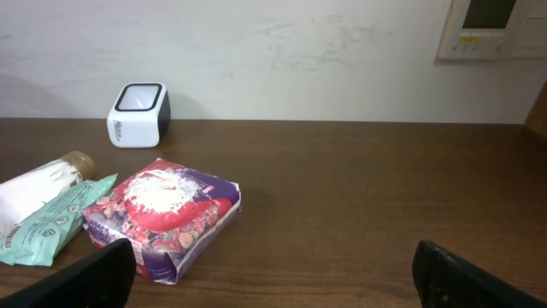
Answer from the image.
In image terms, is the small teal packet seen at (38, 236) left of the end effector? yes
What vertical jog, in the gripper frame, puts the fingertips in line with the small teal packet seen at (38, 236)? down: 121 mm
